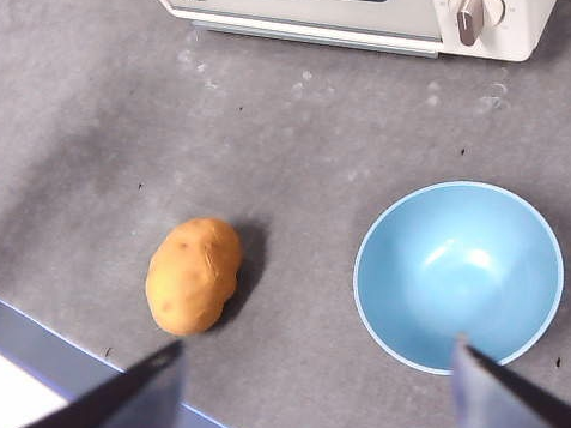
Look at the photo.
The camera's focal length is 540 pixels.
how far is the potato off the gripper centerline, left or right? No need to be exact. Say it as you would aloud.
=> left: ninety millimetres
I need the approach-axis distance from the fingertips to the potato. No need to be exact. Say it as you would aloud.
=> two hundred forty-two millimetres
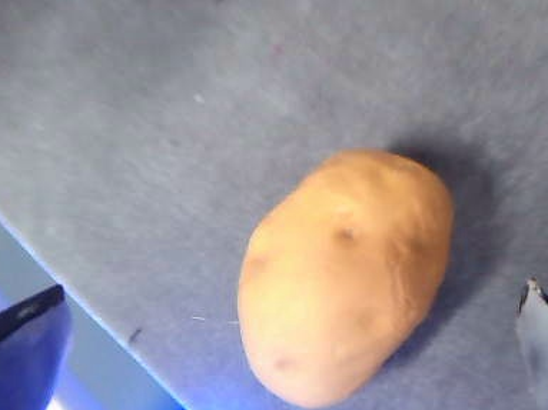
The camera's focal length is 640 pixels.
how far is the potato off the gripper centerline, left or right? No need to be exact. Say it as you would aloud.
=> right: fifteen millimetres
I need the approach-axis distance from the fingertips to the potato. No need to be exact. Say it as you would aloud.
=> fifty-seven millimetres
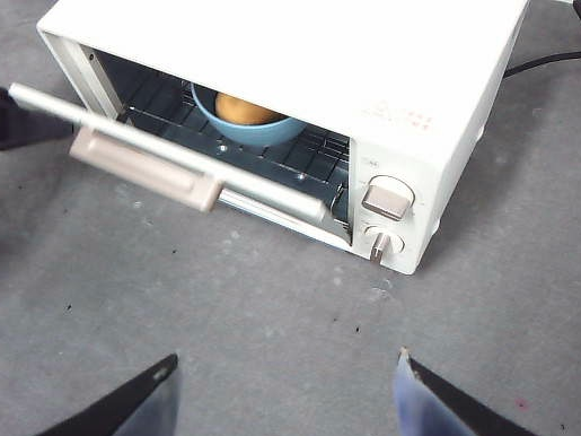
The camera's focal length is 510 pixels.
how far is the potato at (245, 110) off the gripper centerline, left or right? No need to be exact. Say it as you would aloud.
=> left: thirty-three millimetres
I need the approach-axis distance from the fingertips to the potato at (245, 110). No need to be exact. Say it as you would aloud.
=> three hundred six millimetres
